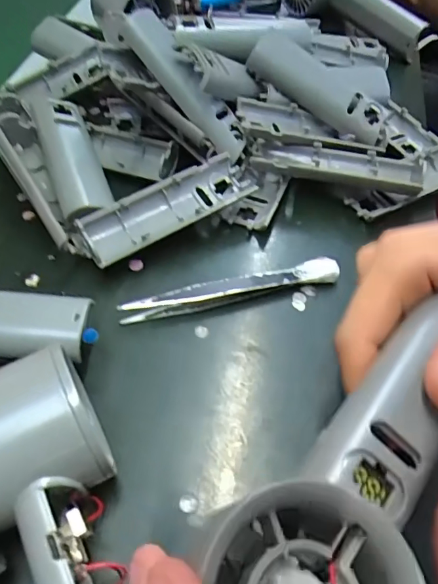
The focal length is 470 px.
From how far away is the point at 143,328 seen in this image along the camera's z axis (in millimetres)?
251

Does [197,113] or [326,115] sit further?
[326,115]

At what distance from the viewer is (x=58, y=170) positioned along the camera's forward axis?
0.291m

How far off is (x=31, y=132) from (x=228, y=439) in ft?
0.763

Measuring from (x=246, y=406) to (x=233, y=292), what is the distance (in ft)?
0.202

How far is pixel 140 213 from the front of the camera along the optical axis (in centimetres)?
28.1

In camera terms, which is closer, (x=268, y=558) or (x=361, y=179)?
(x=268, y=558)

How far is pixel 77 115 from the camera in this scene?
31.4cm

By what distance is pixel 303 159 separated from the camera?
306 millimetres

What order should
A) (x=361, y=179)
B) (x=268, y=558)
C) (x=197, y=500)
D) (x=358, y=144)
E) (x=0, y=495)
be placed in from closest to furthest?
(x=268, y=558)
(x=0, y=495)
(x=197, y=500)
(x=361, y=179)
(x=358, y=144)

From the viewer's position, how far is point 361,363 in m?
0.176

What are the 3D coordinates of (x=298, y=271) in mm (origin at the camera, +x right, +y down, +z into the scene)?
(45, -11, 266)

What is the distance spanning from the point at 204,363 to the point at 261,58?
0.213 meters

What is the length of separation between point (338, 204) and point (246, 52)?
14.5 cm

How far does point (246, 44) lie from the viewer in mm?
350

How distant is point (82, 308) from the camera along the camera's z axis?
0.736 ft

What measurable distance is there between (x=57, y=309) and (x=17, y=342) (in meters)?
0.023

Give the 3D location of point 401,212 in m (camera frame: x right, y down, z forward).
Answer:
(0.116, -0.050, 0.298)

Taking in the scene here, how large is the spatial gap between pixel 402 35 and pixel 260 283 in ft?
1.002

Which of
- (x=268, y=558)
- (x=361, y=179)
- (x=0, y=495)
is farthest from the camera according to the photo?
(x=361, y=179)

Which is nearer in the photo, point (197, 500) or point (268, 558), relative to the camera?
point (268, 558)

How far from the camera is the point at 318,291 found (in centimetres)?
26.9

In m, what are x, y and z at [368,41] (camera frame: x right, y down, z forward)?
(0.135, -0.226, 0.421)
